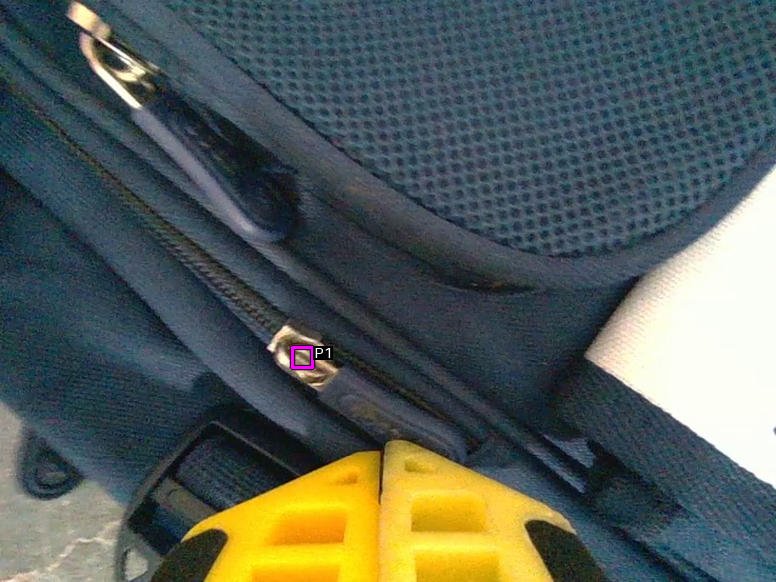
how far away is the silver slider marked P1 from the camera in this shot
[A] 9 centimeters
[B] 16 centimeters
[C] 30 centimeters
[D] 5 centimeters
A
